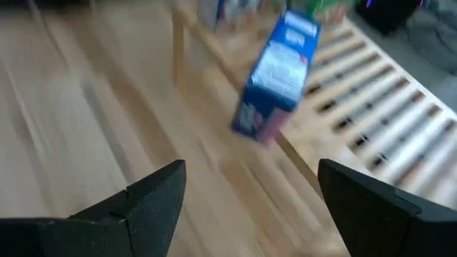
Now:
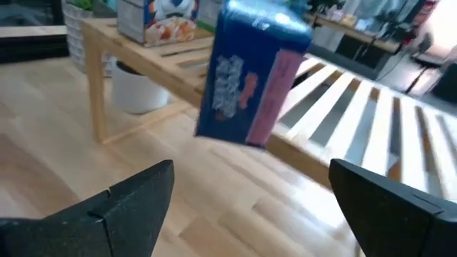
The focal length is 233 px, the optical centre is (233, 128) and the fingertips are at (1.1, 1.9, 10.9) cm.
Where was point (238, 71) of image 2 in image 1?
[252, 110]
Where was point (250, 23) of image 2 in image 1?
[261, 92]
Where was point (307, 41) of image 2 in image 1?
[292, 107]
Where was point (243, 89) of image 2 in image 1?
[255, 120]
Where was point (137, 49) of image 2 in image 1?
[209, 37]
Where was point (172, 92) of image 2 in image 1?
[227, 80]
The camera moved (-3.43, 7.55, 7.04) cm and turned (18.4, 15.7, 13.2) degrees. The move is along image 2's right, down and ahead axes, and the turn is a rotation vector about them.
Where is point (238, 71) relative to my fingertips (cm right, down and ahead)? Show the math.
Match in image 1: (252, 110)
Lens distortion: small
Without the rotation = (252, 110) rotated by (-18.4, -15.7, -13.2) degrees = (191, 190)
Parallax in y = 190 − 71 = 119 px
Pixels from centre = 190 − 128 = 62 px
Depth = (focal length × move down − pixels from centre × move ahead) ÷ parallax = (233 × 7.55 − 62 × 7.04) ÷ 119 = (1759.15 − 436.48) ÷ 119 = 1322.67 ÷ 119 = 11.1 cm
Right of the camera = (x − centre x) × depth ÷ focal length = (238 − 233) × 11.1 ÷ 233 = 0.2 cm
Down from the camera = (y − centre y) × depth ÷ focal length = (71 − 128) × 11.1 ÷ 233 = -2.7 cm
From the fingertips = (right, down, depth) − fingertips = (0.2, -2.7, 11.1) − (1.1, 1.9, 10.9) = (-0.9, -4.6, 0.2) cm
Would the fingertips close on that exact spot? no
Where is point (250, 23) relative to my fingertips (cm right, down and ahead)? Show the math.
Match in image 1: (261, 92)
Lens distortion: small
Without the rotation = (261, 92) rotated by (-18.4, -15.7, -13.2) degrees = (196, 169)
Parallax in y = 169 − 23 = 146 px
Pixels from centre = 169 − 128 = 41 px
Depth = (focal length × move down − pixels from centre × move ahead) ÷ parallax = (233 × 7.55 − 41 × 7.04) ÷ 146 = (1759.15 − 288.64) ÷ 146 = 1470.51 ÷ 146 = 10.1 cm
Right of the camera = (x − centre x) × depth ÷ focal length = (250 − 233) × 10.1 ÷ 233 = 0.7 cm
Down from the camera = (y − centre y) × depth ÷ focal length = (23 − 128) × 10.1 ÷ 233 = -4.6 cm
From the fingertips = (right, down, depth) − fingertips = (0.7, -4.6, 10.1) − (1.1, 1.9, 10.9) = (-0.4, -6.5, -0.8) cm
Would the fingertips close on that exact spot? no
